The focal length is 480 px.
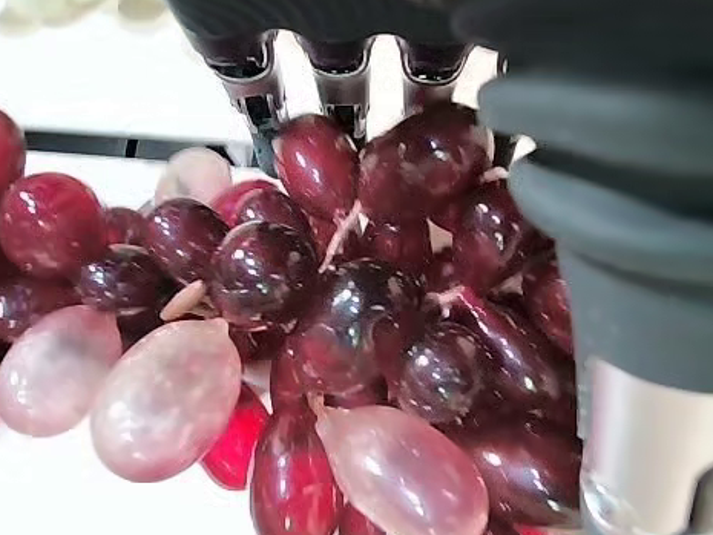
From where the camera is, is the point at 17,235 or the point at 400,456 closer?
the point at 400,456

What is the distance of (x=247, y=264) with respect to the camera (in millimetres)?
106

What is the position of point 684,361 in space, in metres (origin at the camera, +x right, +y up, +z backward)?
(0.041, -0.012, -0.058)

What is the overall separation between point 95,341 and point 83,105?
0.11 meters

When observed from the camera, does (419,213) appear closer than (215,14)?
No

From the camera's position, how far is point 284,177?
12.9 cm

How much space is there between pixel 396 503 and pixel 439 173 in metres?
0.07

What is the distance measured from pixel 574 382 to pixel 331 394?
5.3cm

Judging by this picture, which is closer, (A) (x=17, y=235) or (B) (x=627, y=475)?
(B) (x=627, y=475)

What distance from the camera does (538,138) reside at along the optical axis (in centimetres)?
6.1

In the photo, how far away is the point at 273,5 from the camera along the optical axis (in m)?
0.08

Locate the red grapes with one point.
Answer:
(328, 338)

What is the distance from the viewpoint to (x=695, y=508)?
0.220 feet

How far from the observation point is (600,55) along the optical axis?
51 millimetres

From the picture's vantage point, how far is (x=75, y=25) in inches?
7.81

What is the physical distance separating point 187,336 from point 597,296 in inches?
3.43

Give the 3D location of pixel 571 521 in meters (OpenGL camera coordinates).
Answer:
(0.043, -0.051, -0.092)

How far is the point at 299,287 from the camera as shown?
109 mm
